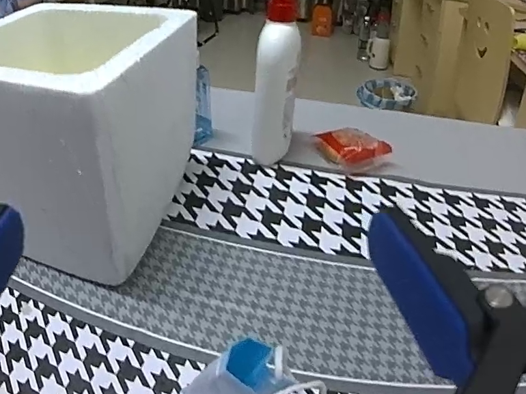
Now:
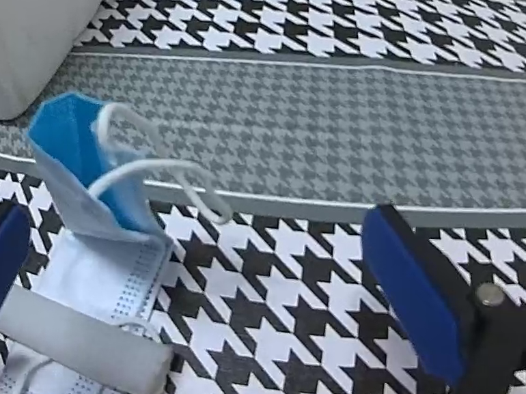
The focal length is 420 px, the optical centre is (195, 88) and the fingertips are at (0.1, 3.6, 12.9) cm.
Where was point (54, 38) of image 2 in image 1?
[153, 217]
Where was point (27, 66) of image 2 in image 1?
[134, 245]
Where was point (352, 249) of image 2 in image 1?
out of view
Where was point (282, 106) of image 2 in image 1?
[341, 304]
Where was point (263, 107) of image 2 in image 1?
[327, 304]
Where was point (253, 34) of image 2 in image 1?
[317, 233]
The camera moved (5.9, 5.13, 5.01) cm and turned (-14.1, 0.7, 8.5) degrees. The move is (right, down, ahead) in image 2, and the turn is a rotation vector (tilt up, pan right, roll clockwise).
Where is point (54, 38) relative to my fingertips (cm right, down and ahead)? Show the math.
Same point in image 1: (153, 217)
Lens distortion: small
Corrected for the turn = (153, 217) rotated by (14.1, -0.7, -8.5) degrees = (161, 115)
Parallax in x = 161 - 54 = 107 px
Pixels from centre = 161 - 195 = -34 px
Depth = (focal length * move right - pixels from centre * move ahead) / parallax = (420 * 5.9 - (-34) * 5.01) / 107 = (2478 - (-170.34)) / 107 = 2648.34 / 107 = 24.8 cm
Right of the camera ≈ -8.7 cm
Down from the camera ≈ -3.1 cm
Offset = (right, down, depth) - fingertips = (-8.7, -3.1, 24.8) - (0.1, 3.6, 12.9) = (-8.8, -6.7, 11.9) cm
Between the fingers? no
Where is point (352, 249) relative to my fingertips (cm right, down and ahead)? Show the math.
Same point in image 1: out of view, so can't triangulate
Depth by eye ≈ 13.1 cm
Right of the camera ≈ 5.5 cm
Down from the camera ≈ 5.6 cm
Offset = (right, down, depth) - fingertips = (5.5, 5.6, 13.1) - (0.1, 3.6, 12.9) = (5.4, 2.0, 0.2) cm
Between the fingers? no
